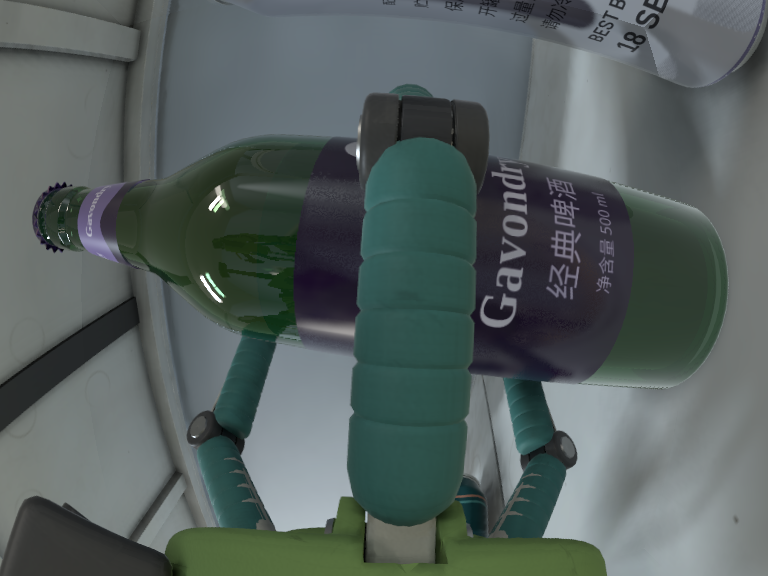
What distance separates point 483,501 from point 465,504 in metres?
0.023

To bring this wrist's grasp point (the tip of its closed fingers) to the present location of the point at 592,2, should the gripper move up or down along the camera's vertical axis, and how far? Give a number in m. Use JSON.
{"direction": "up", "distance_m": 0.065}

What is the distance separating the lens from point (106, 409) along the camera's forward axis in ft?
1.344

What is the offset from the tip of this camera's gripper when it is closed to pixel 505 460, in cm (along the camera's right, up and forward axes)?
(9.2, -14.0, 14.3)

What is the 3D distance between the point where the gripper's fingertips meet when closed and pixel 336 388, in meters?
0.436

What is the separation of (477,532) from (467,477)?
0.056 meters

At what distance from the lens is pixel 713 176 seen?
0.089m

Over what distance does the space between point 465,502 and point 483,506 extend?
21 mm

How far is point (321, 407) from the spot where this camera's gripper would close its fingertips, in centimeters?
46.9

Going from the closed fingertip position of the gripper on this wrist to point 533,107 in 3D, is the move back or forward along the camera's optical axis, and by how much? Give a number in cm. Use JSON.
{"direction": "forward", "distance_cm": 19.0}

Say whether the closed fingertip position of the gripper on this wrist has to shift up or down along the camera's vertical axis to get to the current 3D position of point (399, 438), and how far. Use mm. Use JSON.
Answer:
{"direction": "down", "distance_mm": 19}

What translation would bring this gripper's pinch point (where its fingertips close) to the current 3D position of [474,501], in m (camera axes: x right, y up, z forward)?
(0.069, -0.176, 0.141)

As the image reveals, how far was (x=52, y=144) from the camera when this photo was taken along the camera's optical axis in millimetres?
274

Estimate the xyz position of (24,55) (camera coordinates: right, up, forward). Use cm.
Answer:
(-33.7, 21.8, 19.9)

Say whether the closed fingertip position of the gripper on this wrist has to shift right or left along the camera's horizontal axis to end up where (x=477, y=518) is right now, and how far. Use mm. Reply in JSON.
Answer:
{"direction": "right", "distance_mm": 70}

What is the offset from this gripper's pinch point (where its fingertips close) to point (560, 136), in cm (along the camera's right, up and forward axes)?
(12.5, 10.7, 11.5)

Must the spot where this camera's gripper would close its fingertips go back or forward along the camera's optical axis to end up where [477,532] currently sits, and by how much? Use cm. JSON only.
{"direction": "forward", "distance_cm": 11.8}

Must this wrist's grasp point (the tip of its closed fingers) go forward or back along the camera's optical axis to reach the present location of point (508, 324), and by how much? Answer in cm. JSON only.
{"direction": "back", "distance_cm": 4.4}

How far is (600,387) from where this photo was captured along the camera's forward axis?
0.508 ft

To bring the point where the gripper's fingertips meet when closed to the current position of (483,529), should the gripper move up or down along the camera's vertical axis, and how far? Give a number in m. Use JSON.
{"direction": "down", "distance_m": 0.194}
